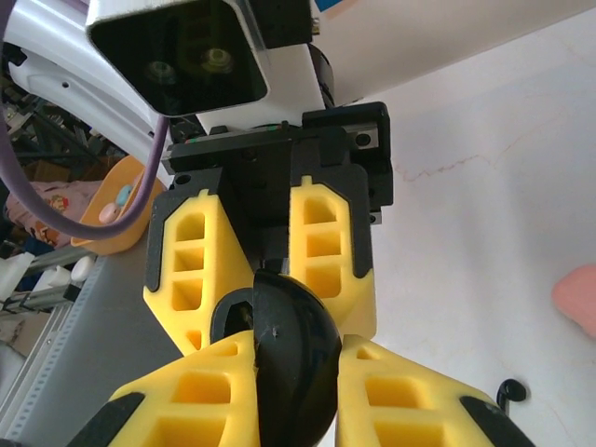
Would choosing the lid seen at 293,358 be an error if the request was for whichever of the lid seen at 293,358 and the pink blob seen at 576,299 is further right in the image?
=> yes
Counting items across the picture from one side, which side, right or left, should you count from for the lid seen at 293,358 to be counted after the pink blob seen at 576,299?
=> right
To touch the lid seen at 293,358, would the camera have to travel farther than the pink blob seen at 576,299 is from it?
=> no
